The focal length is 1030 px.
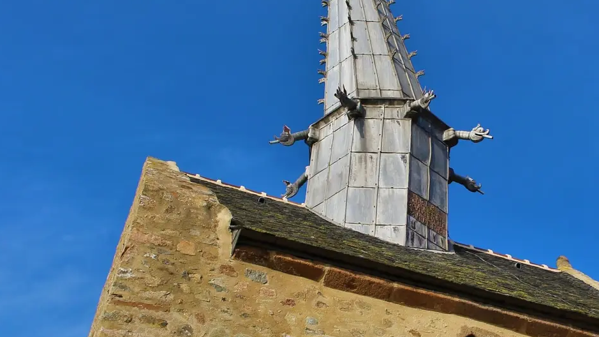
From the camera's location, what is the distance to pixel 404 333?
1275 centimetres

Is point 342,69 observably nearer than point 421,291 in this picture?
No

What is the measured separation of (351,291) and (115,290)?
9.60 ft

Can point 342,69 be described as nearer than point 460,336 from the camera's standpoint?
No

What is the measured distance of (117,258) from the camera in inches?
510

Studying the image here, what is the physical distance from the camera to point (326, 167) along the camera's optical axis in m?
18.3

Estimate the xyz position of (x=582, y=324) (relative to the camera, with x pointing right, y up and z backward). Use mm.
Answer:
(3891, -2153, -13841)

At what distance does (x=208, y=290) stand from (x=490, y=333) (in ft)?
12.4

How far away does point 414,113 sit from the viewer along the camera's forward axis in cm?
1840

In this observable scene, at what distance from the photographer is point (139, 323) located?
11.6 metres

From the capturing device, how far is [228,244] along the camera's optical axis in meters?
12.9

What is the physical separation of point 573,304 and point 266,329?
5065 mm

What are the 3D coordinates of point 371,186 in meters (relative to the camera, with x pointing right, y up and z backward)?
(1.23, -0.30, -17.43)

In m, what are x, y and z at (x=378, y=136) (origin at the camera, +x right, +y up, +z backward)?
(1.41, 0.56, -18.23)

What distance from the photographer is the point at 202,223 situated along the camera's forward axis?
13147mm

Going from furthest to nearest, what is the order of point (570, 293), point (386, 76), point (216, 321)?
point (386, 76)
point (570, 293)
point (216, 321)

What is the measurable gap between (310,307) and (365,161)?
5.65 metres

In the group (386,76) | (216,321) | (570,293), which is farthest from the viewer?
(386,76)

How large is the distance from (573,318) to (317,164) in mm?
6288

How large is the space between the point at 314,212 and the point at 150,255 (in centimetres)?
566

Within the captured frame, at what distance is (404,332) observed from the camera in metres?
12.8

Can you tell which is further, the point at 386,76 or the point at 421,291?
the point at 386,76

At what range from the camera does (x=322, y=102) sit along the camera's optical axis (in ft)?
65.3
